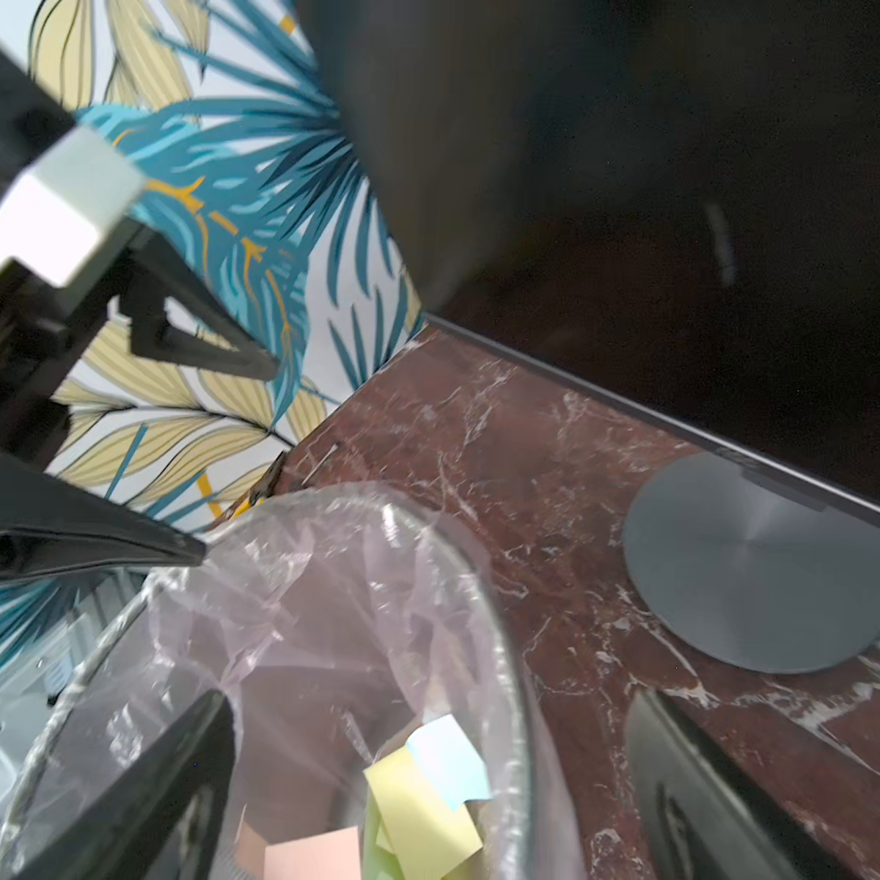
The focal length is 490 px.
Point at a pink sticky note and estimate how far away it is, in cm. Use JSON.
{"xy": [315, 851], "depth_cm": 27.7}
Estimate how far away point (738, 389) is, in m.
0.271
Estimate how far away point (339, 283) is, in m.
0.758
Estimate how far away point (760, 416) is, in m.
0.273
